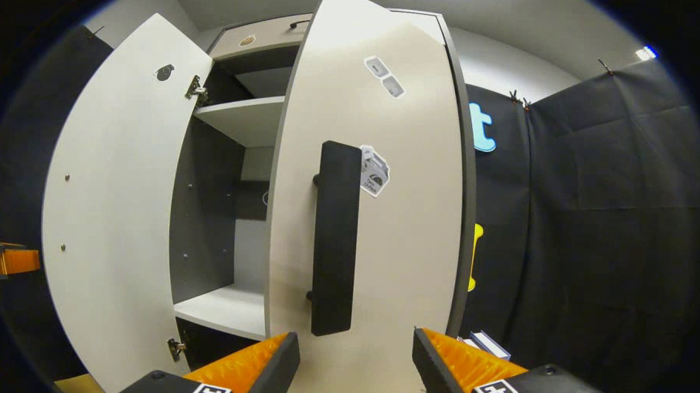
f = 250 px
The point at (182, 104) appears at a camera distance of thirty-six centimetres.
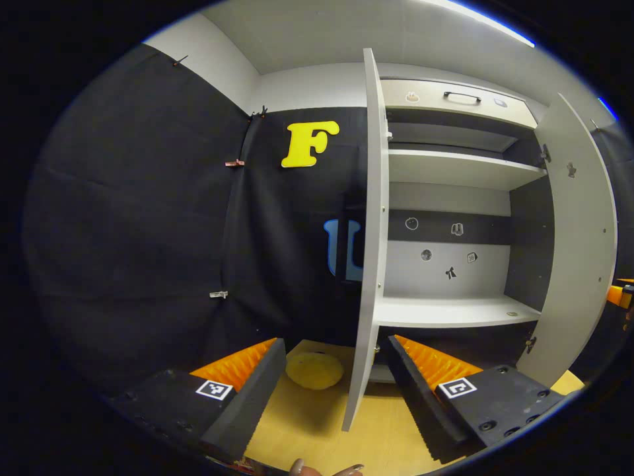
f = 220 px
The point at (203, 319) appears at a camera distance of seventy-five centimetres.
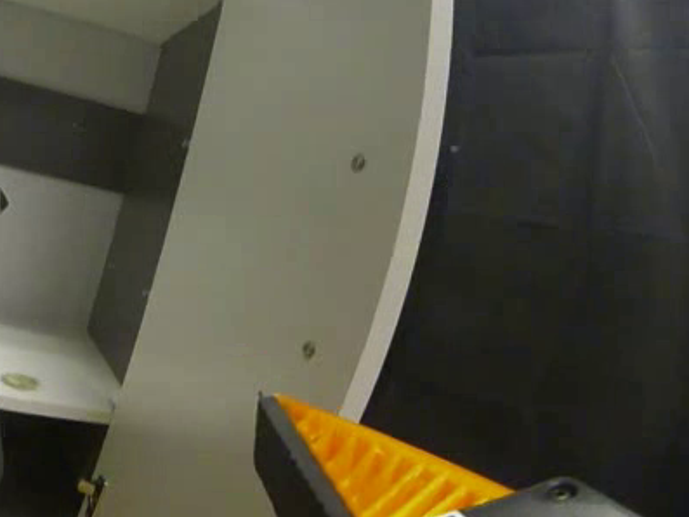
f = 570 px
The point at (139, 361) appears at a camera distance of forty-three centimetres.
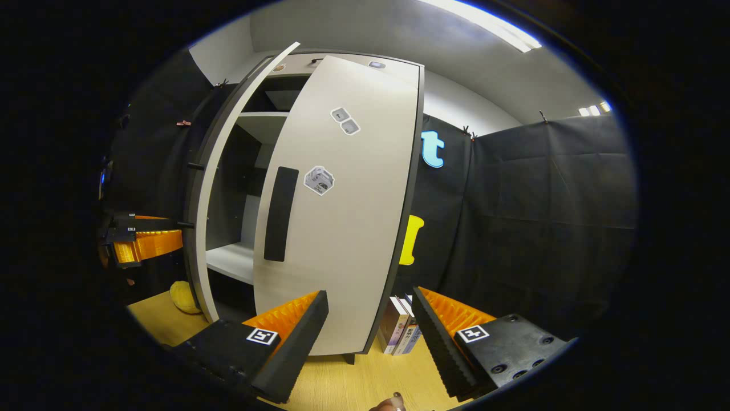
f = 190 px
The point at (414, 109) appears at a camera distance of thirty-five centimetres.
